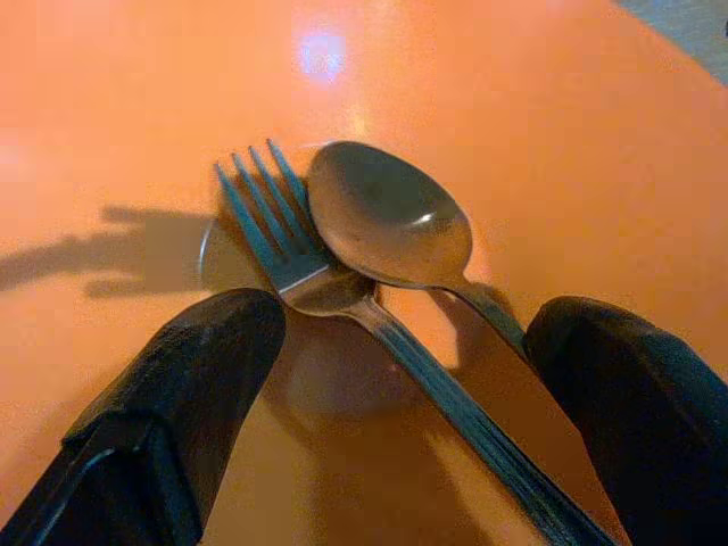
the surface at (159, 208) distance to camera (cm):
12.3
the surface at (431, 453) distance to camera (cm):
10.5
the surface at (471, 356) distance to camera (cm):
11.9
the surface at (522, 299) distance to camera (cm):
12.6
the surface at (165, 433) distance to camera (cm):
6.1
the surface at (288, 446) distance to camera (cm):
10.3
